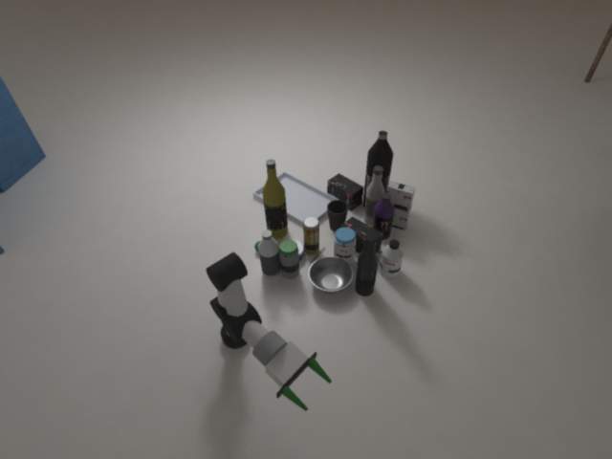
Estimate the camera's range to the box seen at (401, 203). (in metres) No need to be exact. Just the number.
1.4
Estimate the camera's range to the cup seen at (337, 218). (in metres) No need to be exact. Just the number.
1.4
Estimate the camera's range to the bottle seen at (391, 260). (in metres) No need to be exact. Just the number.
1.2
Estimate the camera's range to the jar seen at (344, 245). (in metres) No need to be exact. Just the number.
1.2
Estimate the camera's range to the point at (556, 138). (in metres) No need to be exact. Just the number.
1.8
Estimate the camera's range to the point at (240, 344). (in metres) No need to be exact. Just the number.
1.1
How far back from the lens is the point at (333, 206) (metres)? No need to be exact. Just the number.
1.4
Give the depth of the point at (275, 217) relative to the camera. (in metres) No need to be exact. Just the number.
1.4
